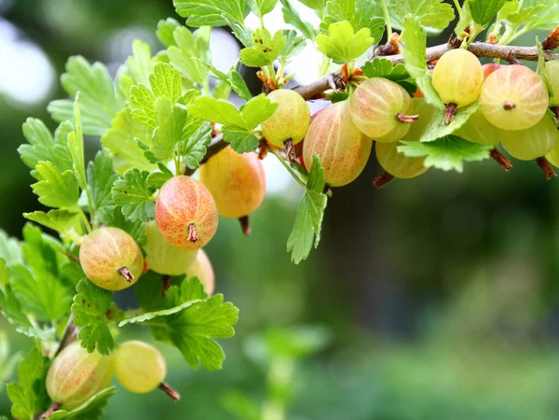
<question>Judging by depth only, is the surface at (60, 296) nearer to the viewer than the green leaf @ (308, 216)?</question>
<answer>No.</answer>
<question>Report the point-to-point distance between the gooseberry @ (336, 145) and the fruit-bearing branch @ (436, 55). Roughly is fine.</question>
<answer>Roughly 0.04 m.</answer>
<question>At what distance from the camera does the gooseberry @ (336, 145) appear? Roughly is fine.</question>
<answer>Roughly 0.25 m.</answer>
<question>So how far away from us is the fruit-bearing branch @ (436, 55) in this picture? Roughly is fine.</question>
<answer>Roughly 0.25 m.</answer>
